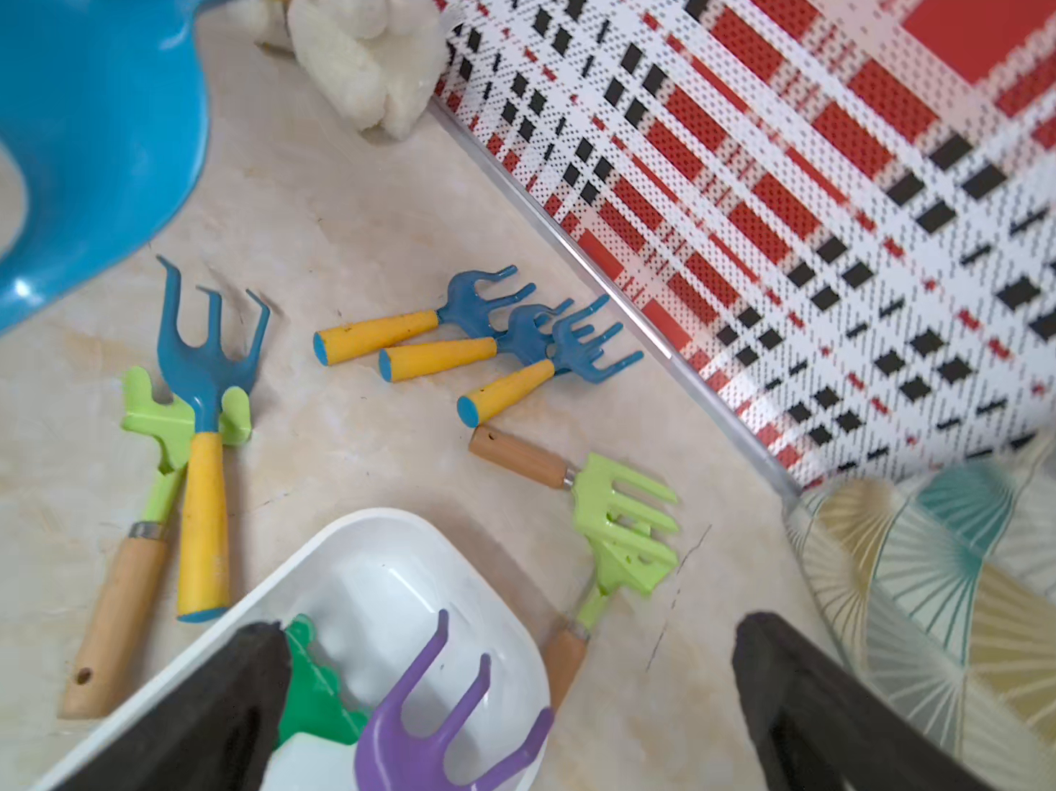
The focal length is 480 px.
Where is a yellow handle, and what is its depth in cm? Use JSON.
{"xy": [346, 341], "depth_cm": 37.7}
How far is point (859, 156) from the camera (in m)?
0.40
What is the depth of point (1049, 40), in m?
0.30
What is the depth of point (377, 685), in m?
0.29
